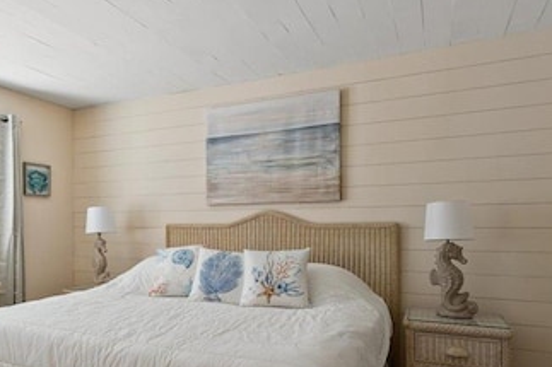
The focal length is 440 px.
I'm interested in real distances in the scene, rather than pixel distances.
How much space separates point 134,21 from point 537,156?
8.53 ft

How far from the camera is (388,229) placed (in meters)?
3.27

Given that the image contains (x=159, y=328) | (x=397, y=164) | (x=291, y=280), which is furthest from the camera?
(x=397, y=164)

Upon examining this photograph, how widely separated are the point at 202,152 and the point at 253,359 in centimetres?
251

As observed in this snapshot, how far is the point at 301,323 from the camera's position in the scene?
2174mm

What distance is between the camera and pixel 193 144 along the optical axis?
389 centimetres

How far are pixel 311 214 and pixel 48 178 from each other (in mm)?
2534

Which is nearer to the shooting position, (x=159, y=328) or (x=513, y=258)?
(x=159, y=328)

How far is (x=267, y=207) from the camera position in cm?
362

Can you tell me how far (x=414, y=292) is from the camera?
321cm

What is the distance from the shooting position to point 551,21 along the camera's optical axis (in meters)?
3.05

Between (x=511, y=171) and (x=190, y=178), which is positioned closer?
(x=511, y=171)

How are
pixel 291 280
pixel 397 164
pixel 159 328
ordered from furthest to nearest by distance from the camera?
pixel 397 164
pixel 291 280
pixel 159 328

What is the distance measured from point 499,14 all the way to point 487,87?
47 cm

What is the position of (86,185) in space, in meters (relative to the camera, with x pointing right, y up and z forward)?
(-1.94, -0.02, 4.28)

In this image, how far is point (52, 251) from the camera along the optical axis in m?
4.04

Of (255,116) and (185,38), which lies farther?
(255,116)

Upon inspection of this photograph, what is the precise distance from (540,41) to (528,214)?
41.6 inches

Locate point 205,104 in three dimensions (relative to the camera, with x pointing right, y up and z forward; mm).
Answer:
(-636, 659, 3876)

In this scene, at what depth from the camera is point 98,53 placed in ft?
10.1

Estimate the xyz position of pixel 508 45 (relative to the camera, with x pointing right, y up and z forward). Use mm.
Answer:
(1411, 839, 3204)

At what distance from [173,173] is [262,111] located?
3.16ft

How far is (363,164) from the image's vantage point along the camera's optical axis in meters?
3.43
